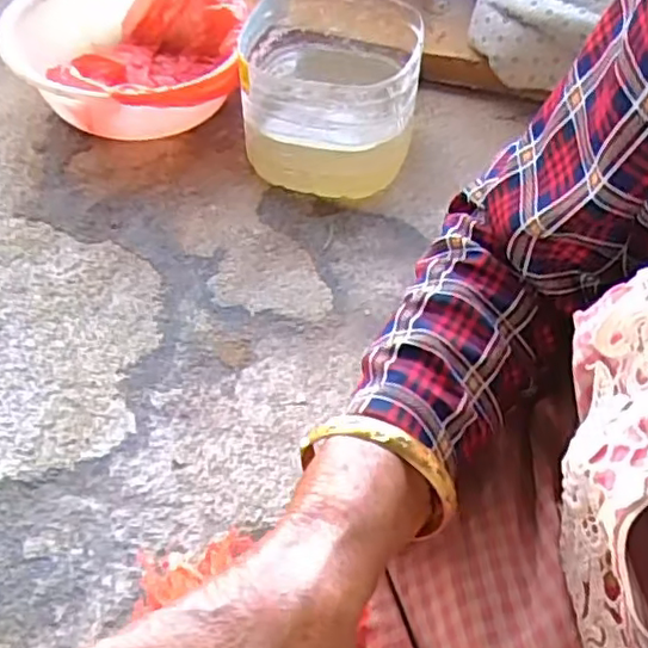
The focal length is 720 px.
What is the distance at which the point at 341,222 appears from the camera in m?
1.03

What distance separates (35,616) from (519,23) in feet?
3.33

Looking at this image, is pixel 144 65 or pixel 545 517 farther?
pixel 144 65

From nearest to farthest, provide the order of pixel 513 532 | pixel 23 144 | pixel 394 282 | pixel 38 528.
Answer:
pixel 513 532
pixel 38 528
pixel 394 282
pixel 23 144

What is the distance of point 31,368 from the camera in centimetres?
88.0

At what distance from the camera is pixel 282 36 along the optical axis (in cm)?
108.5

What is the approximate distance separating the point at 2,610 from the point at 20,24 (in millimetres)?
833

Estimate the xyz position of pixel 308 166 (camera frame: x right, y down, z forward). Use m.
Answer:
(-0.022, -0.232, 1.055)

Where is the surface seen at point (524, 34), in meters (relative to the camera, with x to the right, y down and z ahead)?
(0.311, -0.450, 1.085)

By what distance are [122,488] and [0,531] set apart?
0.12 m

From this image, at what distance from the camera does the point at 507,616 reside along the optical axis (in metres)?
0.30

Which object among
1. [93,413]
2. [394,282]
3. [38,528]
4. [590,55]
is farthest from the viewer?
[394,282]

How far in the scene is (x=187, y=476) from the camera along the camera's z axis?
80.4 centimetres

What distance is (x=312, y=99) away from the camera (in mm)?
922

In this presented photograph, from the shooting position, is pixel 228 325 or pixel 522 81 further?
pixel 522 81

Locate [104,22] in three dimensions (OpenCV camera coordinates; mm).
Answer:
(-372, -514, 1238)

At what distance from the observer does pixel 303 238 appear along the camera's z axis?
101.8 cm

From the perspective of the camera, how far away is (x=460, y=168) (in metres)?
1.12

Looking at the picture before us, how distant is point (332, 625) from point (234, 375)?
26.67 inches

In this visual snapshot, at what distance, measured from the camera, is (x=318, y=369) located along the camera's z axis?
88.9 centimetres

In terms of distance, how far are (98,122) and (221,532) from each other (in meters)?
0.64

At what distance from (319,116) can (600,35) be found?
69.2 cm

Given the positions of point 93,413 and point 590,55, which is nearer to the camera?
point 590,55
